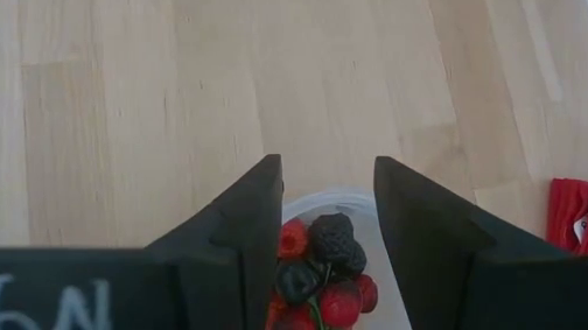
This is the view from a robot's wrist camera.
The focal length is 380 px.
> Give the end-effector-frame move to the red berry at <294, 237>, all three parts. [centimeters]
left 1.0, down 7.8, forward 7.6
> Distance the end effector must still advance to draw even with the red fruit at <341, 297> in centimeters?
5.3
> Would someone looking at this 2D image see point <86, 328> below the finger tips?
yes
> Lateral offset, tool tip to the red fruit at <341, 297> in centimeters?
right 1.4
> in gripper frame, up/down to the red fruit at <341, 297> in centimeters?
down 9.8
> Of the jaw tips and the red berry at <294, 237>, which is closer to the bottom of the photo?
the red berry at <294, 237>
